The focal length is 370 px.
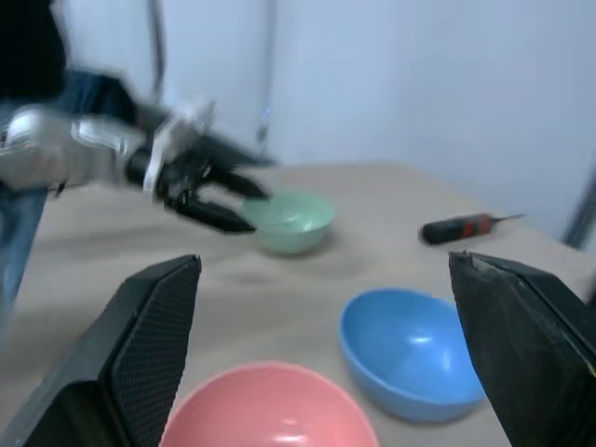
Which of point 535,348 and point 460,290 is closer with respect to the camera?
point 535,348

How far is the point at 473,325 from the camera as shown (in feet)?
0.286

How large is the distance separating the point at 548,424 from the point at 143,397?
0.234 ft

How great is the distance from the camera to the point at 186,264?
0.092 meters

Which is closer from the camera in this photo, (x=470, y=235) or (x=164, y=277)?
(x=164, y=277)

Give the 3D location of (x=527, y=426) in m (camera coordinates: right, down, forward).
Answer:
(0.043, 0.038, 0.068)

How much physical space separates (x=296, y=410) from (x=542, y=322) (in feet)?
0.799

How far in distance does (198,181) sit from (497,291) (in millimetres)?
350

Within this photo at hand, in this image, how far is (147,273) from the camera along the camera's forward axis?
82 mm

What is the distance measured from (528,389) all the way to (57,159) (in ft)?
1.352

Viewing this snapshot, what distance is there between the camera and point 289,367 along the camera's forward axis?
0.895ft

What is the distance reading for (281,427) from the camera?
0.266 m

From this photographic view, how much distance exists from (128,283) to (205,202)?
0.308m

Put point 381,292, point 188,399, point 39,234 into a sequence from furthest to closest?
point 39,234, point 381,292, point 188,399

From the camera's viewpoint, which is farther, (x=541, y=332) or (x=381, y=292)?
(x=381, y=292)

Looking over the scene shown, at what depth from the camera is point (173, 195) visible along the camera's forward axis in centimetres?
36.8

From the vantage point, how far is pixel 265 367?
27.1cm

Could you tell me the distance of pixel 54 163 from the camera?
35.9cm

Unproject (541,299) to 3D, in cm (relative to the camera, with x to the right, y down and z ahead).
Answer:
(4.6, 1.4, 6.8)

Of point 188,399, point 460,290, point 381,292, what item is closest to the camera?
point 460,290

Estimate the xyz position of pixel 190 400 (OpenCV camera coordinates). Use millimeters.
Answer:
(-69, 119, 245)

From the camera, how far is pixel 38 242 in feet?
1.533

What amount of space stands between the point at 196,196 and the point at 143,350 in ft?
1.068
